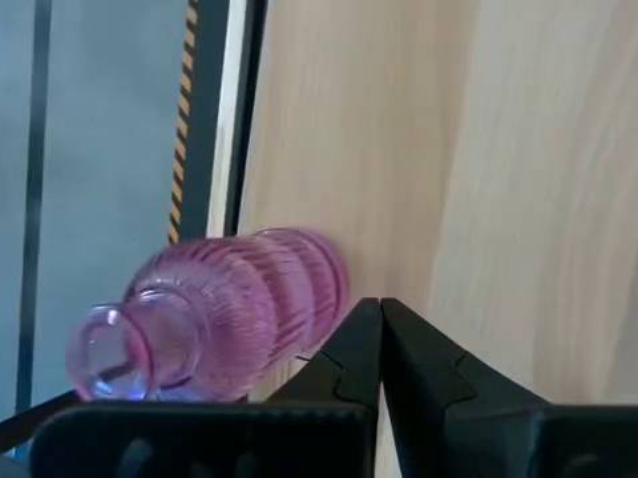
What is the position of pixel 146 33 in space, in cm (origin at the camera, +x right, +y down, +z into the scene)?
(-52.3, -62.6, 134.0)

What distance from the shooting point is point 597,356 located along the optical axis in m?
0.187

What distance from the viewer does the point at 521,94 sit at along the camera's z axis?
19.2 centimetres

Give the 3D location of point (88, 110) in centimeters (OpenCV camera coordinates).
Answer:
(-74.5, -41.5, 143.4)

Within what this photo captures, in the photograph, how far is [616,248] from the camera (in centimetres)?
18.2

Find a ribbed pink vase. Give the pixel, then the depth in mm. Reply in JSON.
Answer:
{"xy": [222, 319], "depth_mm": 139}

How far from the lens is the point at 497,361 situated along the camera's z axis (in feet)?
0.665

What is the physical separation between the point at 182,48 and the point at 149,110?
0.700 feet

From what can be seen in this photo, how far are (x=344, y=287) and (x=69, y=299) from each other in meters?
1.550

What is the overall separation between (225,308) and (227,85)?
7.49 inches

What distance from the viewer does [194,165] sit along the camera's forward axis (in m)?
1.297

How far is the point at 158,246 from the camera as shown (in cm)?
135.8

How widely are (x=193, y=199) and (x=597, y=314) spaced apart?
1.232 meters

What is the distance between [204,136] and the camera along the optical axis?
128.0 centimetres

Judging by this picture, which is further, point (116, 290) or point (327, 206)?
point (116, 290)

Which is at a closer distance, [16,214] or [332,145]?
[332,145]

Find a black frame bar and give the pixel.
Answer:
[242, 120]

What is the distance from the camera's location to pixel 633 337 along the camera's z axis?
8.60 inches

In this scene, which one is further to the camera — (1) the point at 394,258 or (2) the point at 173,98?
(2) the point at 173,98
